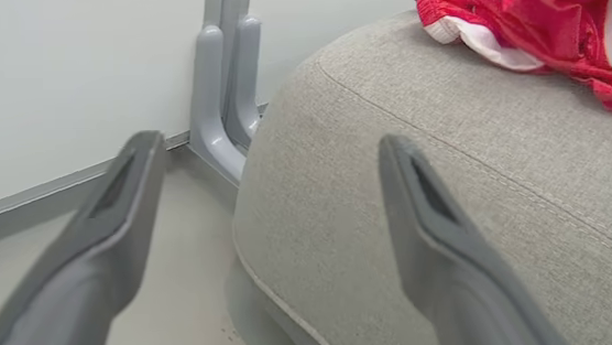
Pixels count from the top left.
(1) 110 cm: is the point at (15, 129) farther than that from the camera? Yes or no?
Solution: no
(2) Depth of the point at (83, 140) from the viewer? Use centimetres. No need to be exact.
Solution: 64 cm
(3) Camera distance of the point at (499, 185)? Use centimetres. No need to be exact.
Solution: 36 cm
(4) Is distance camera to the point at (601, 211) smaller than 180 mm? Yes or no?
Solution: no
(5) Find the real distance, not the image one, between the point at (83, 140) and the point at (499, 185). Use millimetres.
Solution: 491 mm
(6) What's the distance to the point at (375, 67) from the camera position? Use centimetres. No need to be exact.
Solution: 44 cm
